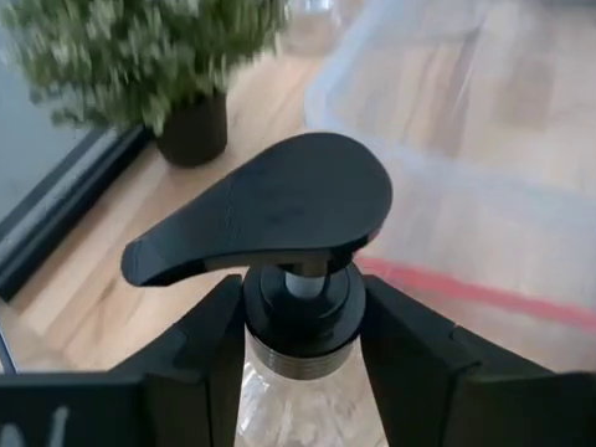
Q: What's the camera's distance to the point at (51, 91)? Reply in plain English.
A: Roughly 241 mm.
Q: How far from the camera would you say the point at (190, 340) is? Reply in plain English.
A: That's 68 mm.
Q: i need the depth for the point at (226, 42)
Reply in plain English.
A: I'd estimate 249 mm.
Q: closer one? the point at (24, 242) / the point at (127, 113)
Reply in plain English.
A: The point at (127, 113) is closer to the camera.
